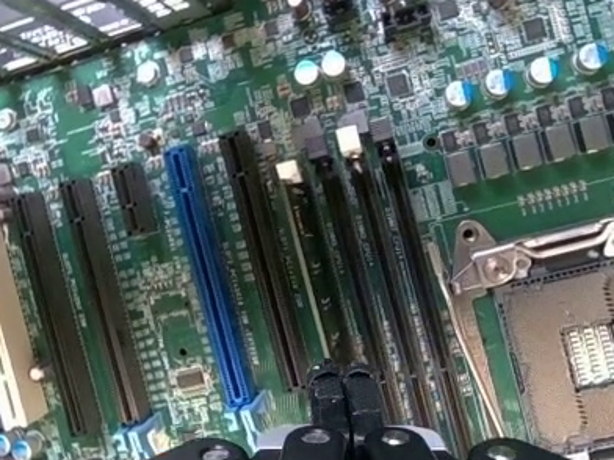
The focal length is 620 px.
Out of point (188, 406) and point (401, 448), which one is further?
point (188, 406)

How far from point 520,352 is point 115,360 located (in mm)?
138

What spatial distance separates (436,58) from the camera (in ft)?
0.665

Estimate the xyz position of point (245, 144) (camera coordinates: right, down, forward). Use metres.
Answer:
(-0.021, -0.029, 0.207)

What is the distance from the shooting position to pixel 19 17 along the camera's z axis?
0.587 feet

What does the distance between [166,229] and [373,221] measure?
7.4 cm

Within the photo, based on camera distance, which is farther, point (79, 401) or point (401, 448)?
point (79, 401)

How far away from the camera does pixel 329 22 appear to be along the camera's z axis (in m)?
0.205

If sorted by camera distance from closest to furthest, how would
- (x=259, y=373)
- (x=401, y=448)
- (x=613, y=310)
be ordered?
(x=401, y=448) < (x=613, y=310) < (x=259, y=373)

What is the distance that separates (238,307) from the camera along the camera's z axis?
21.8 centimetres

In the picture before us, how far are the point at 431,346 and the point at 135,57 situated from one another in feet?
0.474

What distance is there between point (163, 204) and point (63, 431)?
0.314ft

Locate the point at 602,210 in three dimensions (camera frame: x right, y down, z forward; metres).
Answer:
(0.094, -0.006, 0.198)

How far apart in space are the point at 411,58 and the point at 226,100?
0.065m

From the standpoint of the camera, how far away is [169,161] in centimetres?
21.0

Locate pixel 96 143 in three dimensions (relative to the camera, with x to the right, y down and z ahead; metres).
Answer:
(-0.077, -0.032, 0.223)

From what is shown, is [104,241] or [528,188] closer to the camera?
[528,188]

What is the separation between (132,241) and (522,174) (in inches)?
5.40

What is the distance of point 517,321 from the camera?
202 mm

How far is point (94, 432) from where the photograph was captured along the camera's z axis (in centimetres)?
23.1

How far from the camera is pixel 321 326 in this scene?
20.7cm

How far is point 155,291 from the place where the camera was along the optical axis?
0.223m

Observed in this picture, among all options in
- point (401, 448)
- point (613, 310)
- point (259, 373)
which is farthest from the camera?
point (259, 373)
